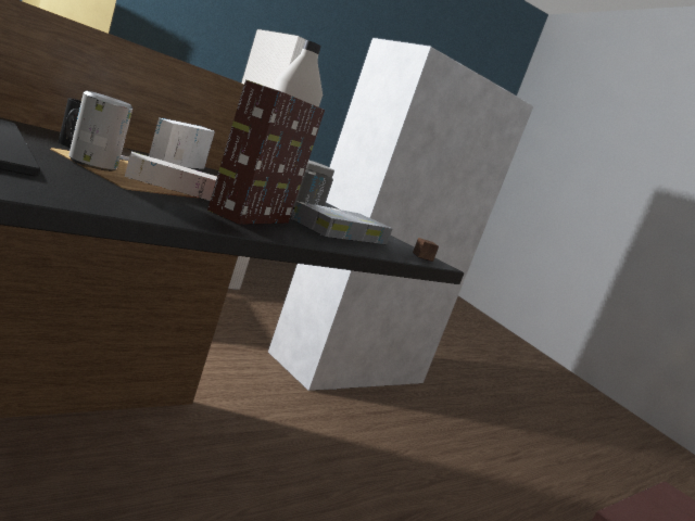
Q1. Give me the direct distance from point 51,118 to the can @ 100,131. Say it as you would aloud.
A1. fifty-seven centimetres

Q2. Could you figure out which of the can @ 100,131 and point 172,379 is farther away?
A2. point 172,379

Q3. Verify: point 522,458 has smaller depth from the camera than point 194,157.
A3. no

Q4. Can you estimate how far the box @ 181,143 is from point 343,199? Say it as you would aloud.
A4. one hundred twelve centimetres

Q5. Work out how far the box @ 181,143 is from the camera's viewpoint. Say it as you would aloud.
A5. one hundred nineteen centimetres

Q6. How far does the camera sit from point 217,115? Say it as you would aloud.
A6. one hundred fifty-nine centimetres

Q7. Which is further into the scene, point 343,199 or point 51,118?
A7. point 343,199

